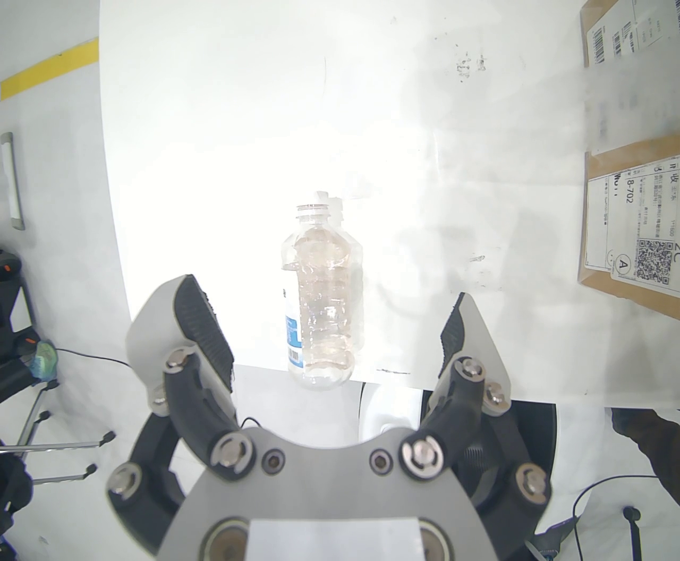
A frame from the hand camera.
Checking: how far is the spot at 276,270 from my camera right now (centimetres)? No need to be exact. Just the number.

28

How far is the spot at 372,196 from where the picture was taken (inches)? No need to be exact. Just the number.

10

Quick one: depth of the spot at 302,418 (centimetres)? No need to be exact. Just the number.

111

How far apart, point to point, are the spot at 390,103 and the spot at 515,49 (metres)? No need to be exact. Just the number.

0.11

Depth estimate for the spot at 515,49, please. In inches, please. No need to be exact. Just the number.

8

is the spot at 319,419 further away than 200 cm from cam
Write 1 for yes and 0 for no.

0

